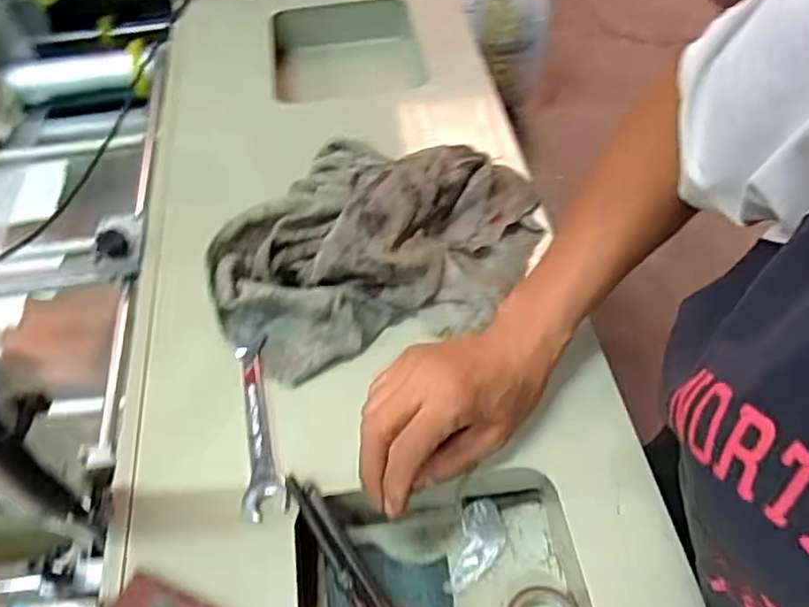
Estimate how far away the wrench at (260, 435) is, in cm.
43.6
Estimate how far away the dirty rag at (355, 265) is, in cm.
51.0
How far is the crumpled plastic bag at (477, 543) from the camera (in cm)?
42.5
